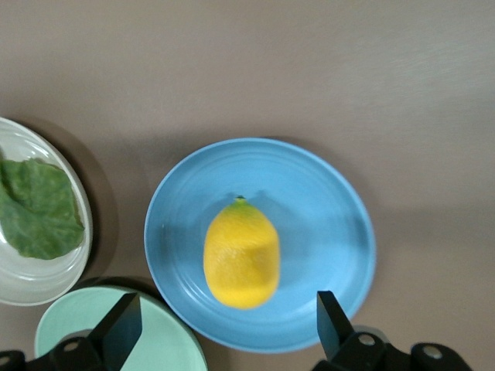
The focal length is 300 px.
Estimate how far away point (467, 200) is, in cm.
24.2
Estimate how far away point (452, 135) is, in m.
0.233
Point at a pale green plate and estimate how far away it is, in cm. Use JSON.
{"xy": [165, 340], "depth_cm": 32.2}
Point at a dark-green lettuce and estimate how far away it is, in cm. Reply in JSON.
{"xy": [39, 209], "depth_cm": 30.7}
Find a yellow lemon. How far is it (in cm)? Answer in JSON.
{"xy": [240, 254], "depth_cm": 22.3}
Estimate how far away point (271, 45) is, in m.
0.242
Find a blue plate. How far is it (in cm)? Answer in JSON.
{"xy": [326, 216], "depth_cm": 25.9}
